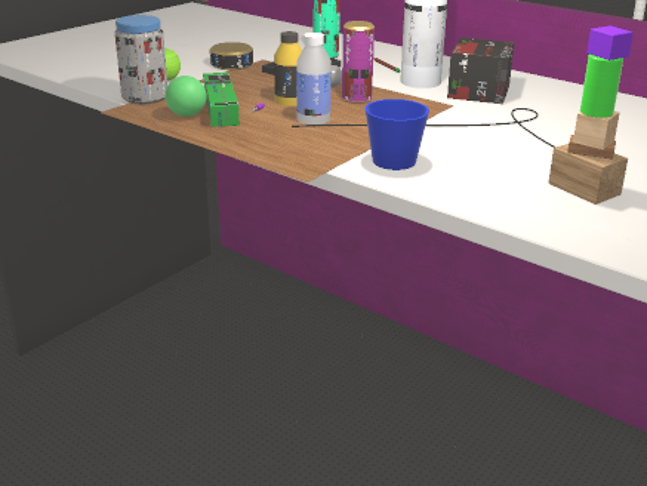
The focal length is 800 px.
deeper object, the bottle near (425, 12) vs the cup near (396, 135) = the bottle
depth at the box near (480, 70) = 136 cm
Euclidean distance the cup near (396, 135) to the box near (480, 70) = 36 cm
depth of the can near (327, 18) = 157 cm
